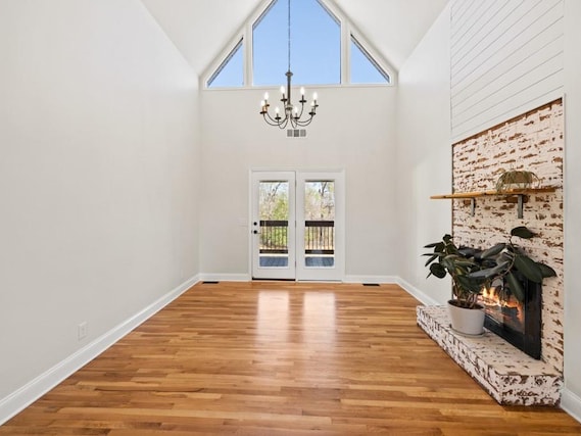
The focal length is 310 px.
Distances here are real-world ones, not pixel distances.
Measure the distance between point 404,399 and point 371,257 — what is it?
3741 mm

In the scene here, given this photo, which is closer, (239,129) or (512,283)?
(512,283)

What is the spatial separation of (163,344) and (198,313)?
945 millimetres

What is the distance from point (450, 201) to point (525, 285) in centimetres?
147

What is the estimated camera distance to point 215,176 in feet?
19.5

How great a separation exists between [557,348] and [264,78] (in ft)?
18.6

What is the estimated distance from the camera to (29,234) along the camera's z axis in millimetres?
2154

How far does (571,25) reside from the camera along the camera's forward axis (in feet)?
6.72

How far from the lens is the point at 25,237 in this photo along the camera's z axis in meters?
2.12

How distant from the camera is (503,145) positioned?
2.78m

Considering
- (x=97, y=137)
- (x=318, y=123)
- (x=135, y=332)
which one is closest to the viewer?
(x=97, y=137)

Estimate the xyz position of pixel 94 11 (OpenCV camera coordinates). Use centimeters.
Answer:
(-181, -191, 286)

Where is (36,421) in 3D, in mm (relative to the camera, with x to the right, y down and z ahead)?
(-1614, 1290, 1958)

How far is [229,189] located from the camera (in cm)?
593

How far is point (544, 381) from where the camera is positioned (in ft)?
6.96

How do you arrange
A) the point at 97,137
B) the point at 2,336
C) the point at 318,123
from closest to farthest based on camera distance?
the point at 2,336 → the point at 97,137 → the point at 318,123

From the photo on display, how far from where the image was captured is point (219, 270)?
5.94m

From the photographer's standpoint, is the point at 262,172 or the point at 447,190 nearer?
the point at 447,190

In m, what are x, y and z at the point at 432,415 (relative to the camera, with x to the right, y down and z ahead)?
(0.92, 1.28, 2.05)

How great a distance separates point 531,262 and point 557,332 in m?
0.50

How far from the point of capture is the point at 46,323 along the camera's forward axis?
2.30m

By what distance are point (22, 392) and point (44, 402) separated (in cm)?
16

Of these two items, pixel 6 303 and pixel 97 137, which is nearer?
pixel 6 303
